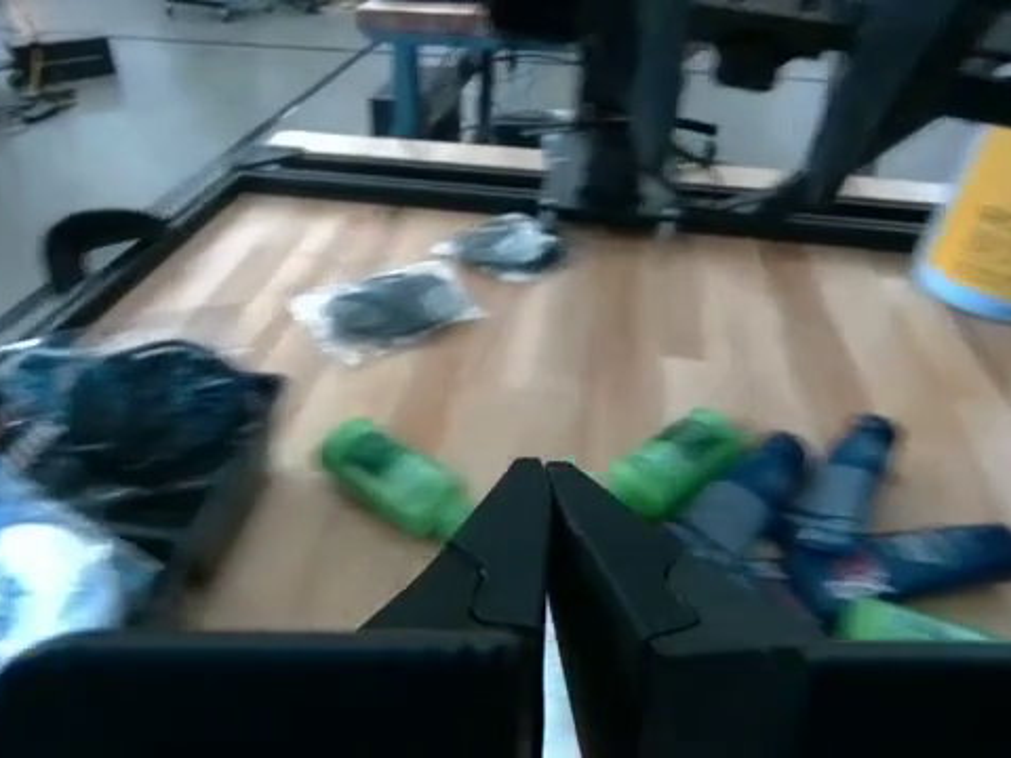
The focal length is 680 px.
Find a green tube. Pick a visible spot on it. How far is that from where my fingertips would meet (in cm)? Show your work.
Where the fingertips would meet: at (541, 503), depth ~ 11.0 cm
Green tube: at (405, 487), depth ~ 35.2 cm
Forward = object depth - fingertip depth = 35.2 - 11.0 = 24.2 cm
Right of the fingertips ~ -4.8 cm
Down from the fingertips ~ 3.4 cm
Total distance = sqrt(forward**2 + right**2 + down**2) = sqrt(24.2**2 + (-4.8)**2 + 3.4**2) = 24.9 cm
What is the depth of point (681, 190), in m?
0.674
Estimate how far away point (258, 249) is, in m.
0.614
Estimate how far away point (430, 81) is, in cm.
191.0
